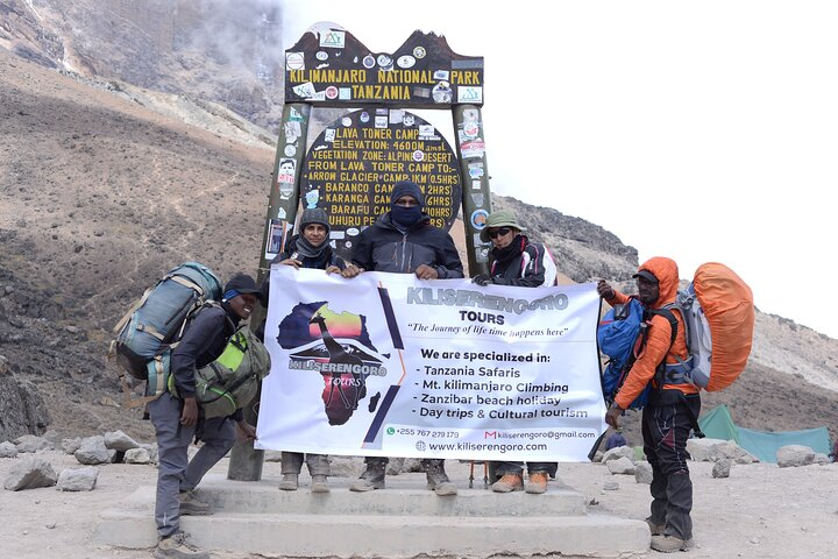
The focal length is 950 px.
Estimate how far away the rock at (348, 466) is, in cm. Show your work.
Edges: (329, 466), (363, 467)
Actual size ~ 37.3 cm
Size in the image = sqrt((363 - 329)**2 + (467 - 466)**2) = 34 px
Distance from the camera = focal length * actual size / size in the image = 950 * 37.3 / 34 = 1042.2 cm
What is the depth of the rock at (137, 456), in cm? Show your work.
Edges: (123, 456), (151, 456)
Actual size ~ 32.6 cm
Size in the image = 151 - 123 = 28 px
Distance from the camera = focal length * actual size / size in the image = 950 * 32.6 / 28 = 1106.1 cm
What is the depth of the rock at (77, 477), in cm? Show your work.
Edges: (57, 480), (97, 478)
Actual size ~ 37.6 cm
Size in the image = sqrt((97 - 57)**2 + (480 - 478)**2) = 40 px
Distance from the camera = focal length * actual size / size in the image = 950 * 37.6 / 40 = 893.0 cm
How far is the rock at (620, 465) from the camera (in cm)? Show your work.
Edges: (606, 465), (635, 466)
Actual size ~ 36.0 cm
Size in the image = sqrt((635 - 606)**2 + (466 - 465)**2) = 29 px
Distance from the camera = focal length * actual size / size in the image = 950 * 36.0 / 29 = 1179.3 cm
